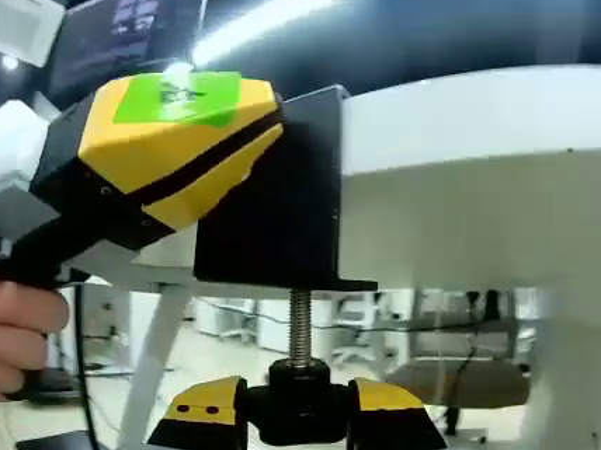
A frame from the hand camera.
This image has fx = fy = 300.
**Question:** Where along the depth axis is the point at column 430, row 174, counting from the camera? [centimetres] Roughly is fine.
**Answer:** 7

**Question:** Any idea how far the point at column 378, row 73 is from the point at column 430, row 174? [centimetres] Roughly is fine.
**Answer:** 318

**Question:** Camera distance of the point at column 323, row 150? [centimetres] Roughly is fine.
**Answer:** 7

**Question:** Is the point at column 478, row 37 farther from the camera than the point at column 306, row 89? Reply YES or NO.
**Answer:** NO

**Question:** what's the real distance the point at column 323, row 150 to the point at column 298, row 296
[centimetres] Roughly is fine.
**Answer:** 5

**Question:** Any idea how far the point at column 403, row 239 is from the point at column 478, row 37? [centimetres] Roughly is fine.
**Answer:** 301

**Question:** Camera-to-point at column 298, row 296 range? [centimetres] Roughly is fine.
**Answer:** 9

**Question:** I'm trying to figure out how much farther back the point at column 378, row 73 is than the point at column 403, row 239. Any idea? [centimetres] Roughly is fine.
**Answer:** 260

